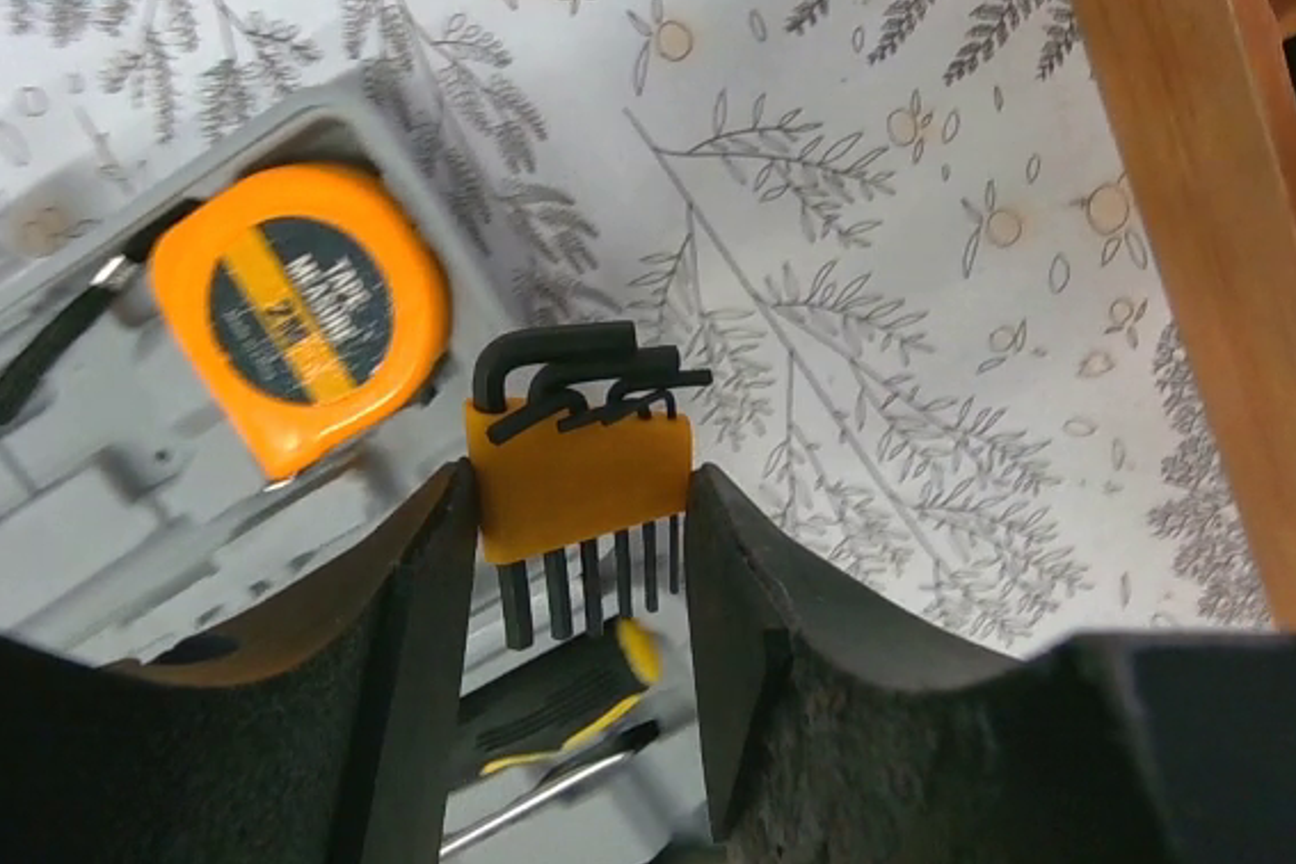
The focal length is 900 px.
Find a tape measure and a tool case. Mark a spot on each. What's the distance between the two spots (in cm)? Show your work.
Tape measure: at (298, 286), depth ≈ 18.8 cm
Tool case: at (90, 526), depth ≈ 21.1 cm
Gap across the image ≈ 7.9 cm
Depth gap = 21.1 − 18.8 = 2.3 cm
Distance = √(gap across the image² + depth gap²) = √(7.9² + 2.3²) = 8.2 cm
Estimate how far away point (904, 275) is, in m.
0.210
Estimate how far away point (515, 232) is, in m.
0.211
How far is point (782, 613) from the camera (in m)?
0.083
